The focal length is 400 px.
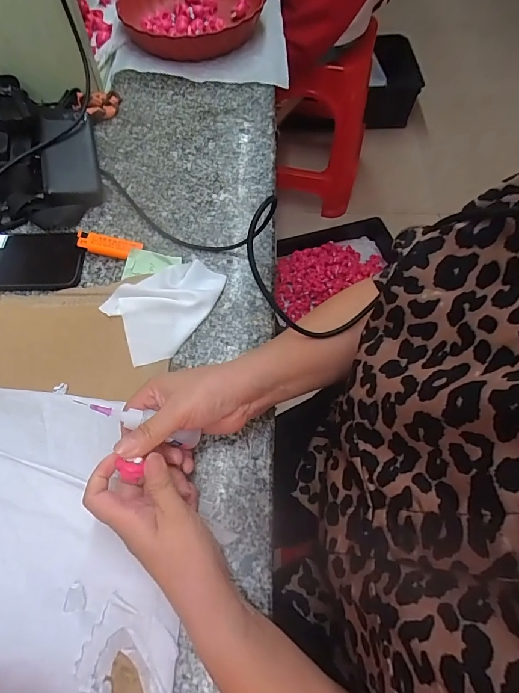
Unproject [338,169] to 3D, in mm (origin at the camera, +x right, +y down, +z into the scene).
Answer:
(253, -609, 1356)

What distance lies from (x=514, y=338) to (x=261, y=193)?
0.376 m

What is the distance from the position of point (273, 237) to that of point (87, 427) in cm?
30.3

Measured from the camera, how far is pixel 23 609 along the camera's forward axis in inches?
11.76

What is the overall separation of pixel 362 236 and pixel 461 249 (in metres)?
1.182

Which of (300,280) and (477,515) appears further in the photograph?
(300,280)

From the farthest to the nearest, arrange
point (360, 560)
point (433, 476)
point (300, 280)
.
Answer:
point (300, 280)
point (360, 560)
point (433, 476)

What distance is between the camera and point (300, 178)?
1335mm

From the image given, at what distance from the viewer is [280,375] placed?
0.350 m

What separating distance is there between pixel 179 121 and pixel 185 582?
0.587 metres

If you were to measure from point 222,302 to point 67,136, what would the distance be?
32.1 centimetres

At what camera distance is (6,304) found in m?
0.419

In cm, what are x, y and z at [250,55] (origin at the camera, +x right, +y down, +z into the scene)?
(-2.0, -49.2, 63.6)

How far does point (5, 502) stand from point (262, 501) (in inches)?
8.85

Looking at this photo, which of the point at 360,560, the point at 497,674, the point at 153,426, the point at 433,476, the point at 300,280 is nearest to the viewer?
the point at 497,674

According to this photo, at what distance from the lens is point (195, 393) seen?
0.315 meters

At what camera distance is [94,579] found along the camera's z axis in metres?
0.316

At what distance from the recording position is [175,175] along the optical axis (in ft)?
1.710

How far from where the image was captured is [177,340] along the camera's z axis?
414mm

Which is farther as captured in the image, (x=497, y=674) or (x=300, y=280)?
(x=300, y=280)

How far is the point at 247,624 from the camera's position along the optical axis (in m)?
0.291

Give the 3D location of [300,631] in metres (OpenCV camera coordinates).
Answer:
(0.035, 0.280, 0.425)

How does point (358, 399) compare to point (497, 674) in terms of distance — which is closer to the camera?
point (497, 674)
